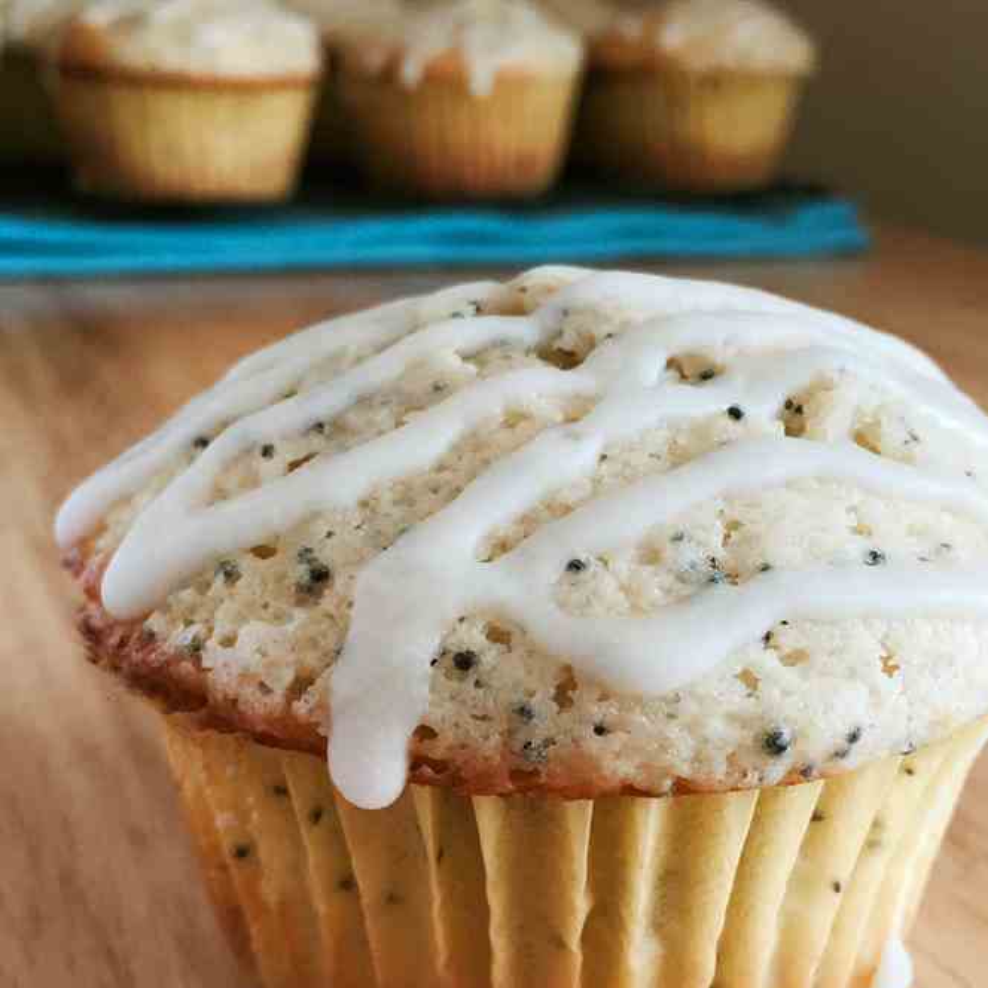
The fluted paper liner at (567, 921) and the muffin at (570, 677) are 21 millimetres apart.
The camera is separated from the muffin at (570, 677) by 172 millimetres.
